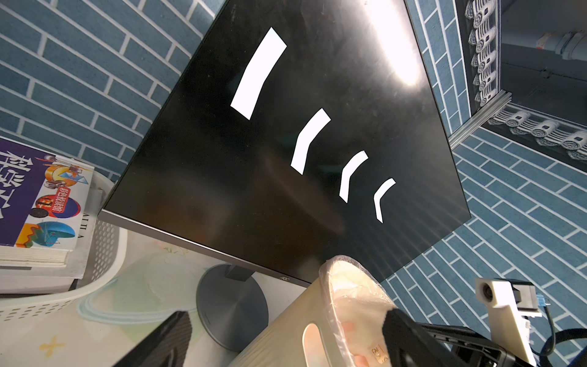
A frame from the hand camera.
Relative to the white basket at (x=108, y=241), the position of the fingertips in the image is lower.
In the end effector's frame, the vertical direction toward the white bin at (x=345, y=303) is down.
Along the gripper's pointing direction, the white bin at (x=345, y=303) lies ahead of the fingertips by 19.4 cm.
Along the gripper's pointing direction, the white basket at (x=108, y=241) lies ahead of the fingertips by 21.3 cm.
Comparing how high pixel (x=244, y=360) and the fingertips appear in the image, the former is lower.
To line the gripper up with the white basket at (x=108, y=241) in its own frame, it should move 29.7 cm left and 12.8 cm down.
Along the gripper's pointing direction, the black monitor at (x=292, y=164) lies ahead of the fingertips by 19.3 cm.
